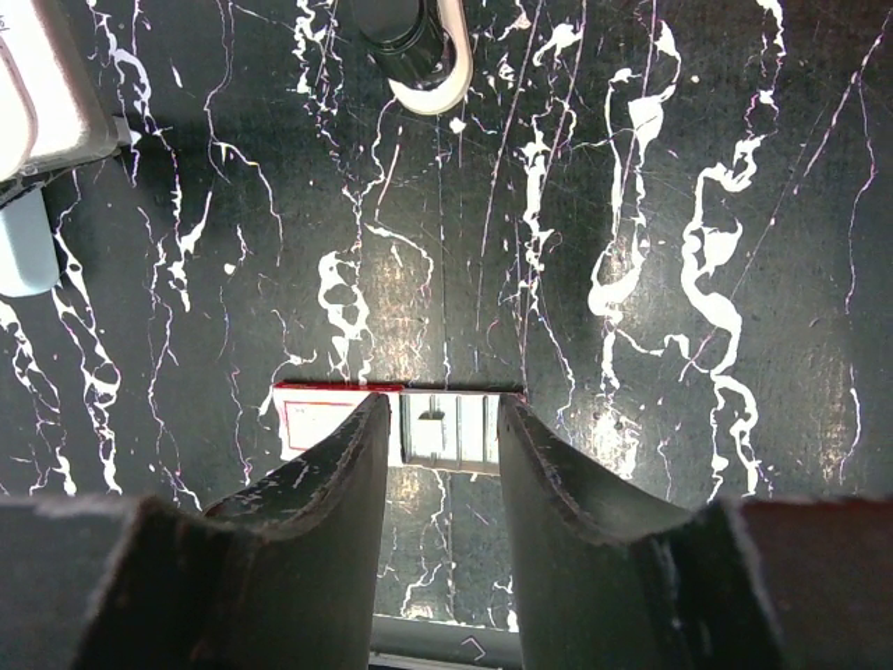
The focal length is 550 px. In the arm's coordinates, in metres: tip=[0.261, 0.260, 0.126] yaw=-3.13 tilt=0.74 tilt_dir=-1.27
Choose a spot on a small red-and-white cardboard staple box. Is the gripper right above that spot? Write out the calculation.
Small red-and-white cardboard staple box: pixel (447, 437)
Going straight down, the gripper lands at: (510, 343)
Offset right in the image ≈ -0.030 m
Offset up in the image ≈ -0.048 m
Image right, in the arm's axes = (cos(yaw), sin(yaw)) = (cos(-3.13), sin(-3.13)) = (-1.000, -0.012)
Image up, in the arm's axes = (-sin(yaw), cos(yaw)) = (0.012, -1.000)
Move = offset right * image right + offset up * image up = -0.030 * (-1.000, -0.012) + (-0.048) * (0.012, -1.000) = (0.029, 0.048) m
New position = tip + move = (0.261, 0.260) + (0.029, 0.048) = (0.290, 0.308) m
Distance to move = sqrt(0.029^2 + 0.048^2) = 0.056 m
Lined up (within 0.02 m)? 0.056 >= 0.02, so no
